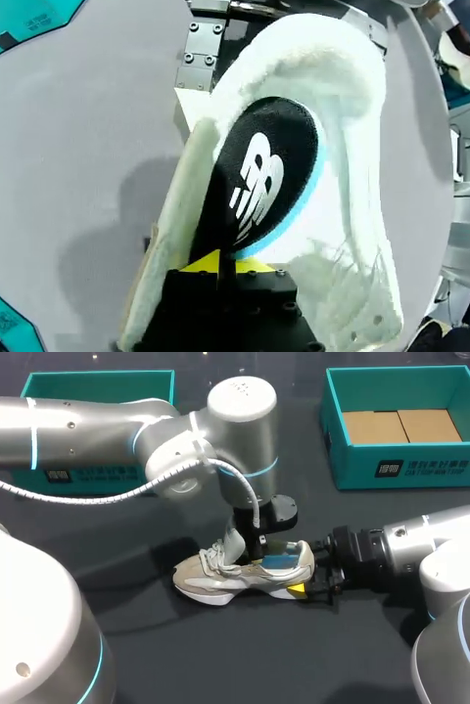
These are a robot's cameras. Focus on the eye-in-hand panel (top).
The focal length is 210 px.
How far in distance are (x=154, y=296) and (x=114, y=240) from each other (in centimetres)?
10.0

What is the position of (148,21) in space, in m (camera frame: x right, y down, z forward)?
(-0.090, -0.159, 0.156)

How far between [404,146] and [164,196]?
10.27 inches

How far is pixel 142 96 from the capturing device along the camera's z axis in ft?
0.50

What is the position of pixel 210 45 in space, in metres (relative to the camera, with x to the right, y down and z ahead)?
(-0.015, -0.075, 0.102)

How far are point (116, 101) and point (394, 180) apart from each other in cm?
28.6

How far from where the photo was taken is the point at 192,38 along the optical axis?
0.331ft

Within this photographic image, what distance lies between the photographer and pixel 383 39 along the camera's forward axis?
0.277ft

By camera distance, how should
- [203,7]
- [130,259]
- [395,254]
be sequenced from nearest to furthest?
[203,7], [130,259], [395,254]

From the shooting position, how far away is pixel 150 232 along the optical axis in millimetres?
148

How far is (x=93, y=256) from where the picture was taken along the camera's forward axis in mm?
140

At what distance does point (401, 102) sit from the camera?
0.611 ft

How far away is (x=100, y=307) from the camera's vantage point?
13.6 centimetres

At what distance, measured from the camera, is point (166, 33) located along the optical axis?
6.21 inches

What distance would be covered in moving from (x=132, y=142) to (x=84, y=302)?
0.545ft

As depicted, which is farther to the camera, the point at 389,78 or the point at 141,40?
the point at 389,78

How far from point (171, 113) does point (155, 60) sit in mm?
56

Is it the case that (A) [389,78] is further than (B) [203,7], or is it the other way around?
(A) [389,78]

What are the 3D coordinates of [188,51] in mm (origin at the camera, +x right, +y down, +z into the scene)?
(-27, -72, 103)

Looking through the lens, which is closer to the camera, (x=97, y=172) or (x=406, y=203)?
(x=97, y=172)

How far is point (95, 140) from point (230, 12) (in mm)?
144

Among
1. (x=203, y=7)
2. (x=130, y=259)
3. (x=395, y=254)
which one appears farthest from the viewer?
(x=395, y=254)

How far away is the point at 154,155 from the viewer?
15.2 cm
